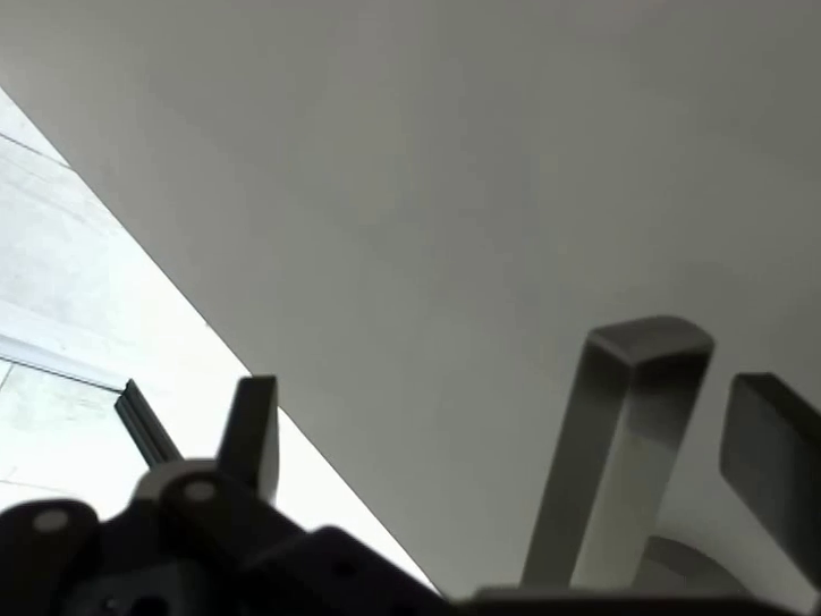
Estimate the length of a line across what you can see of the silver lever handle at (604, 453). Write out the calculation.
True size ~ 2.2 cm
Opposite edges: (558, 438), (670, 476)
Size in pixels = sqrt((670 - 558)**2 + (476 - 438)**2) = 118 px
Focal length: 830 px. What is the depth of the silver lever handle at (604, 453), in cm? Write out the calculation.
Depth = focal length * true size / size in pixels = 830 * 2.2 / 118 = 15.5 cm
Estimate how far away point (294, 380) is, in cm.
41.5
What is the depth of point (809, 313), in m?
0.188
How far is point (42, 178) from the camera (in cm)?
109.9
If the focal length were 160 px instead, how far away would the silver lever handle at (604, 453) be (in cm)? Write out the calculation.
Depth = focal length * true size / size in pixels = 160 * 2.2 / 118 = 3.0 cm
